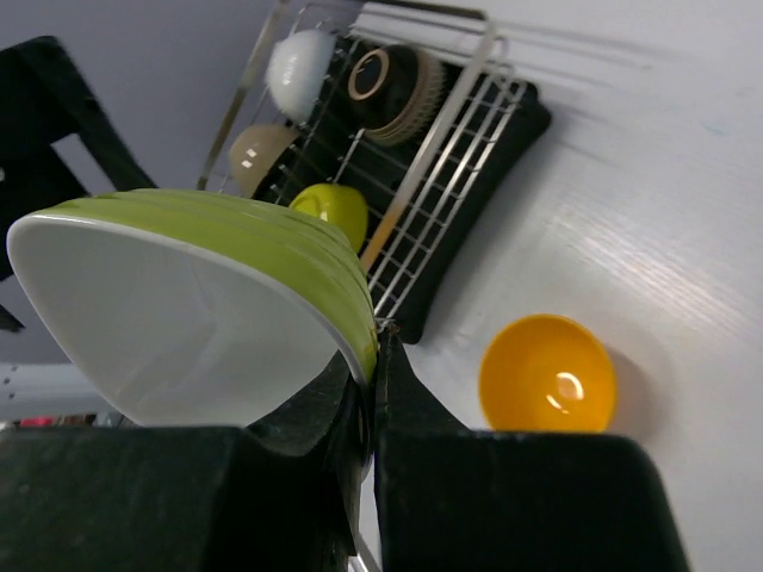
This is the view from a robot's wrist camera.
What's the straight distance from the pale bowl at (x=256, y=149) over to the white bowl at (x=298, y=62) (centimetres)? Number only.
11.6
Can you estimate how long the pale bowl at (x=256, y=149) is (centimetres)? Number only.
9.1
